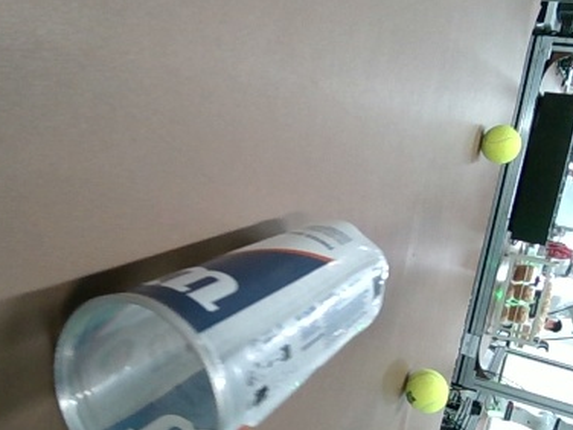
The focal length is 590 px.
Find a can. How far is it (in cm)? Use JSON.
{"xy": [172, 365], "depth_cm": 22.7}
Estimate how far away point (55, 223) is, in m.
0.209
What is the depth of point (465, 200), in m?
1.054
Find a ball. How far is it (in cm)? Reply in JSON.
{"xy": [502, 144], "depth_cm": 103.8}
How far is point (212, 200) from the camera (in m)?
0.299
